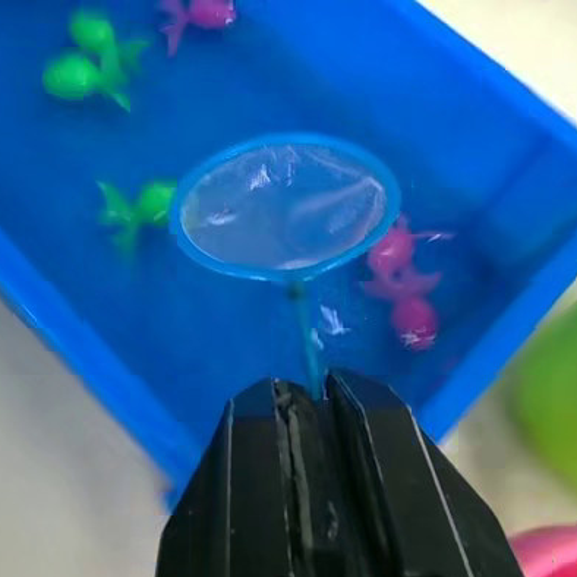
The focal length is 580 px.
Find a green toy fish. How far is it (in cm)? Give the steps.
Location: (73, 76)
Edge pixels: (66, 52), (138, 73)
Span in the image = √((138 − 66)² + (73 − 52)²) = 75 px
Real span ≈ 3.1 cm
Depth = focal length × real span / span in the image = 580 × 3.1 / 75 = 24.0 cm
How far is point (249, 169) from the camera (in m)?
0.199
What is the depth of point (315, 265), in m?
0.179
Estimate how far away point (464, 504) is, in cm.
6.3
